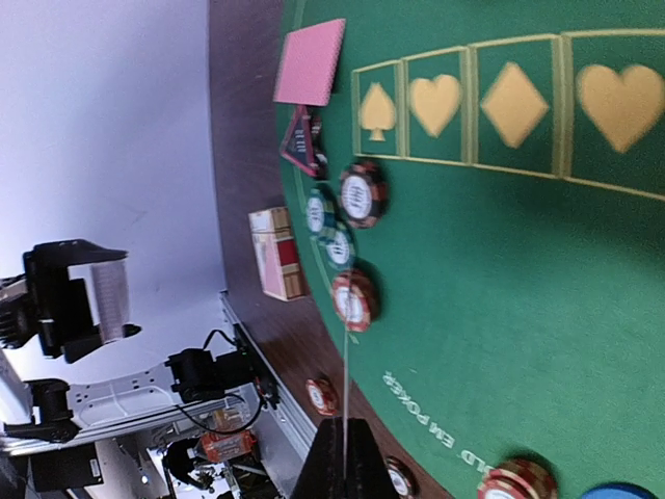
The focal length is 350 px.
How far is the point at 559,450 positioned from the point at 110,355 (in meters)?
0.83

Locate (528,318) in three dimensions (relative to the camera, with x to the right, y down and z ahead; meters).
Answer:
(0.082, 0.031, 0.135)

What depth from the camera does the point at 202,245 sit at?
700 millimetres

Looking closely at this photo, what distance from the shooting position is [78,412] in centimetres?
40.4

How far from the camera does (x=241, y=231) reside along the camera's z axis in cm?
50.5

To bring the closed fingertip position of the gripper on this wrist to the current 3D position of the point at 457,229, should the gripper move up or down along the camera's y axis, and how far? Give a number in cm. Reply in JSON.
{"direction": "up", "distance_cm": 6.3}

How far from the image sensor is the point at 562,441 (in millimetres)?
122

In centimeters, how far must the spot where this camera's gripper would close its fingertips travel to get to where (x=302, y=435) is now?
42.7

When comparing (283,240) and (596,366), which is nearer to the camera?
(596,366)

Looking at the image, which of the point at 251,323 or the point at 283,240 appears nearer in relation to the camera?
the point at 283,240

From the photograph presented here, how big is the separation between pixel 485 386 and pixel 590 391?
60 mm

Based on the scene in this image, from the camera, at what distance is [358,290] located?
0.22 metres

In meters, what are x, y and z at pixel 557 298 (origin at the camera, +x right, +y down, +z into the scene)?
(0.088, 0.021, 0.121)

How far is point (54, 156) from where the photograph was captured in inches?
19.30

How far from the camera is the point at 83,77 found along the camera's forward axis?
0.47 metres

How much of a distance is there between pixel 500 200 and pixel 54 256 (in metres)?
0.33

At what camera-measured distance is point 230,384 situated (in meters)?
0.56

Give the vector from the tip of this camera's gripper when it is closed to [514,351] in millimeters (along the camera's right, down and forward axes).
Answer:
(80, -6, 51)

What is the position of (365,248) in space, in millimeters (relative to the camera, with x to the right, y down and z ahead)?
(18, 1, 234)

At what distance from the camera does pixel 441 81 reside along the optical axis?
0.492 feet

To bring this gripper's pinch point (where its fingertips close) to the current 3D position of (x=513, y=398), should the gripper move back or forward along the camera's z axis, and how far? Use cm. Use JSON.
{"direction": "forward", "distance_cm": 5.4}

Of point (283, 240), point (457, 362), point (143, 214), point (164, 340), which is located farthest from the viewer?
point (164, 340)

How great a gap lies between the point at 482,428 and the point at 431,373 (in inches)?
1.82

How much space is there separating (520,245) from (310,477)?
0.12 metres

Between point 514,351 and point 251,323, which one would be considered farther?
point 251,323

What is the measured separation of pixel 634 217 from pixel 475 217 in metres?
0.07

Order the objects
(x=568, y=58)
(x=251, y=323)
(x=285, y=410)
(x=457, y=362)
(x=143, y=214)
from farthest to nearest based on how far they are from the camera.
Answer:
(x=143, y=214)
(x=251, y=323)
(x=285, y=410)
(x=457, y=362)
(x=568, y=58)
